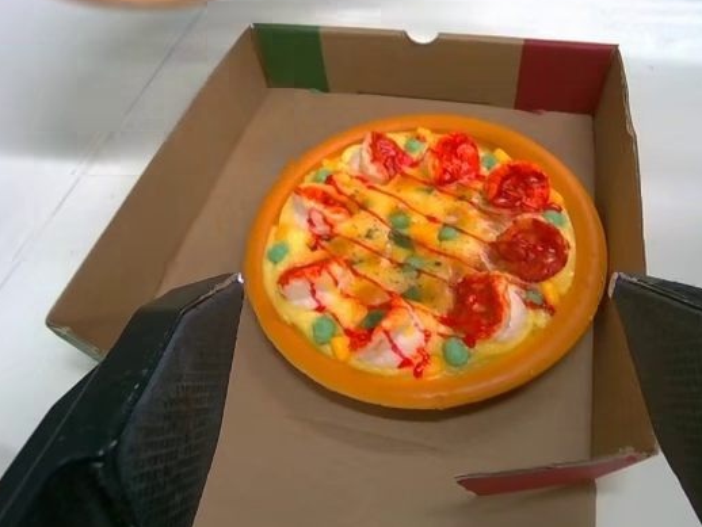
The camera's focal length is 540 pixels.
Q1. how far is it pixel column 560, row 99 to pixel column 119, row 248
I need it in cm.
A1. 25.3 centimetres

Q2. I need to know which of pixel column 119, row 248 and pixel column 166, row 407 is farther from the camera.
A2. pixel column 119, row 248

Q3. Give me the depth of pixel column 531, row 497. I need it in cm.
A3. 19.8 centimetres

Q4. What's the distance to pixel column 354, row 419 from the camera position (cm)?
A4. 22.6 centimetres

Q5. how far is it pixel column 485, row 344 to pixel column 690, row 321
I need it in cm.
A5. 14.1 centimetres

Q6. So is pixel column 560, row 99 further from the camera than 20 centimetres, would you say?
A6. yes

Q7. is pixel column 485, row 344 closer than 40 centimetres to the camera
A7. yes

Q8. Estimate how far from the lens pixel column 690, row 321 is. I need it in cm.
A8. 7.3 centimetres

